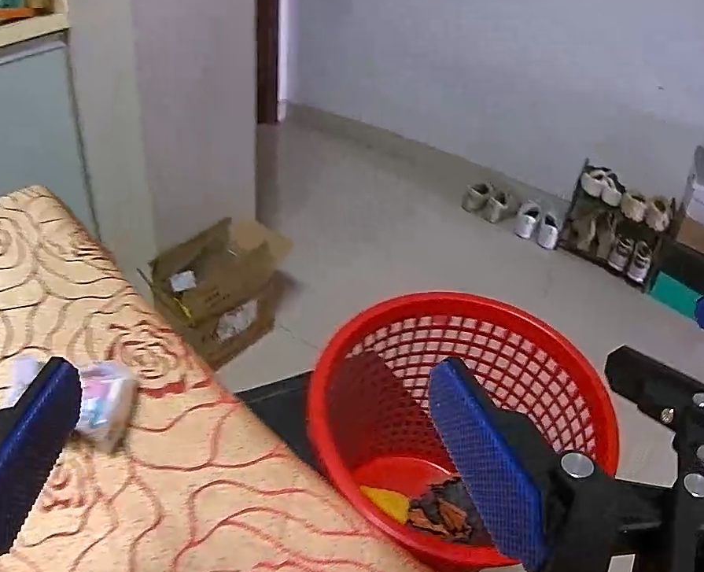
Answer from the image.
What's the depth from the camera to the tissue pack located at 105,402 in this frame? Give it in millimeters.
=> 209 mm
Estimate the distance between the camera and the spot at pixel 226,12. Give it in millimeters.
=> 835 mm
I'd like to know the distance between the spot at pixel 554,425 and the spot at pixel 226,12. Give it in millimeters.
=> 909 mm
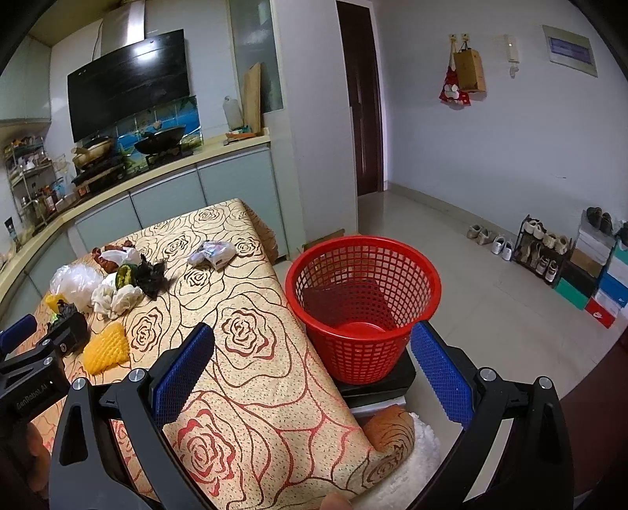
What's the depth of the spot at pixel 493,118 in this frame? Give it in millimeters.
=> 1113 mm
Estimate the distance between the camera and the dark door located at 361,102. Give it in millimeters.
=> 1851 mm
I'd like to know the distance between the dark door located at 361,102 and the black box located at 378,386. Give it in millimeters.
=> 2239 mm
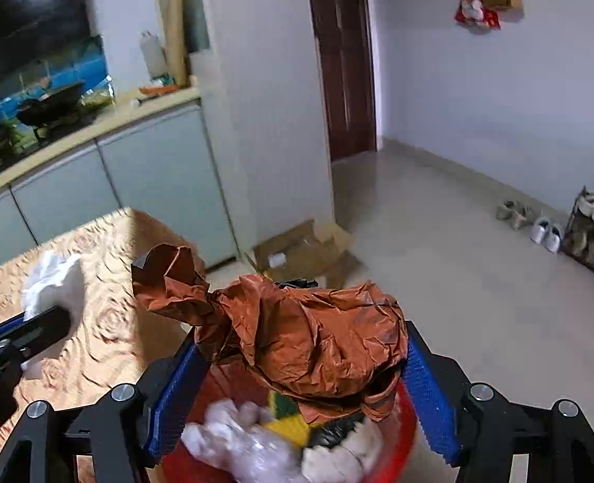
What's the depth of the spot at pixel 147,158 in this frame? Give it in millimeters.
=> 998 mm
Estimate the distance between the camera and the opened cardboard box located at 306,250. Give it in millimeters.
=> 1067 mm
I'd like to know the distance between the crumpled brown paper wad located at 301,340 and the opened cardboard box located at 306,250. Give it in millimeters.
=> 971 mm
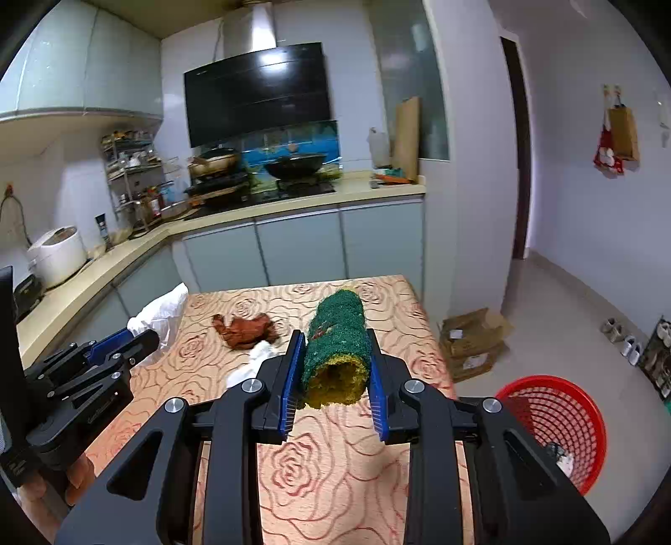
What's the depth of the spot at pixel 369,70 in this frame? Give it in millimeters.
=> 1209 mm
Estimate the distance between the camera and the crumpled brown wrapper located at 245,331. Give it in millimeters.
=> 378 mm
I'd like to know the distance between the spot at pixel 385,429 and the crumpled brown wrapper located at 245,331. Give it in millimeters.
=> 351 mm
